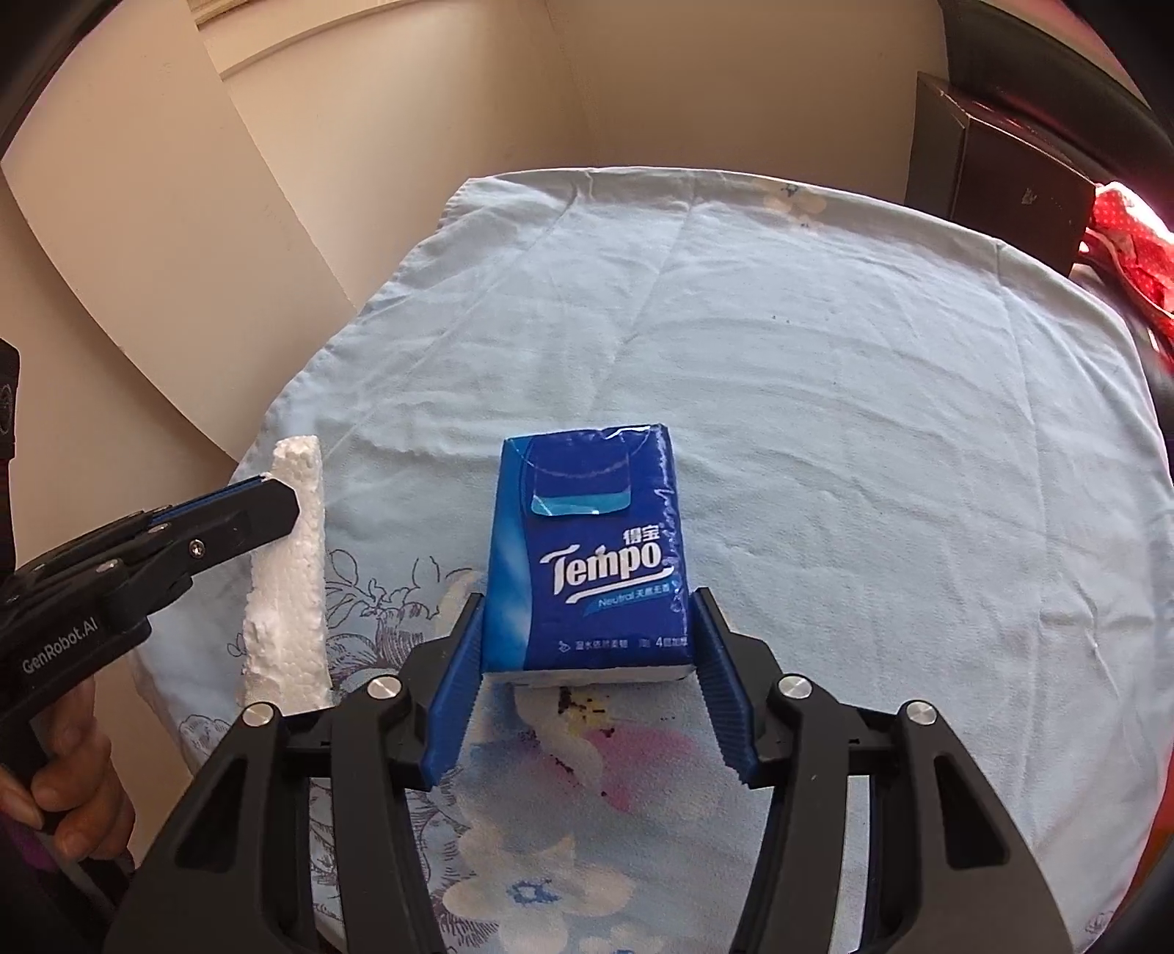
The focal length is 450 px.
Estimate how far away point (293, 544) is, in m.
0.124
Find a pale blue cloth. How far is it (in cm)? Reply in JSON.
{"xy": [927, 494], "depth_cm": 13.0}
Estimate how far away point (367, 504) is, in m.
0.178
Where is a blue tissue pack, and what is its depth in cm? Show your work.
Location: (585, 594)
Edge pixels: (488, 563), (682, 550)
Span in pixels = √((682 − 488)² + (563 − 550)²) = 194 px
Actual span ≈ 5.1 cm
Depth = focal length × actual span ÷ span in pixels = 450 × 5.1 ÷ 194 = 11.8 cm
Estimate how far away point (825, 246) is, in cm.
20.7
